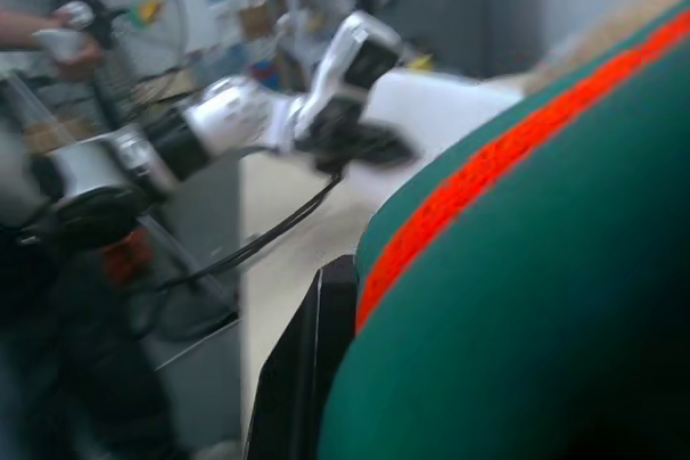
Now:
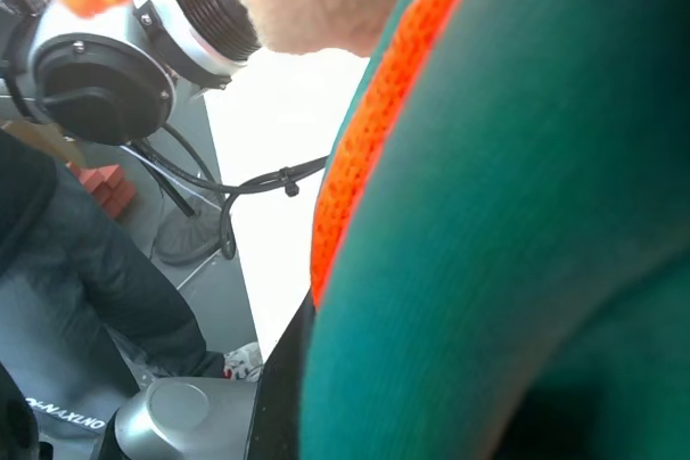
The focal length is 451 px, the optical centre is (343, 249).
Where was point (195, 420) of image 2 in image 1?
out of view
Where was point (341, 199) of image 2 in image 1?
moved
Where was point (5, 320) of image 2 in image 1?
out of view
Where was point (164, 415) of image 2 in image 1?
out of view
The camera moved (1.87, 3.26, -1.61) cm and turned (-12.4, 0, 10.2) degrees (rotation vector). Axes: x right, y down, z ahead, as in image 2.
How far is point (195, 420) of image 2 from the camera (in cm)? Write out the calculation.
Match in image 1: out of view, so can't triangulate
Estimated depth ≈ 37.8 cm
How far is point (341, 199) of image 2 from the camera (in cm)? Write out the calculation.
Match in image 1: it moved, so can't triangulate
Estimated depth ≈ 6.2 cm
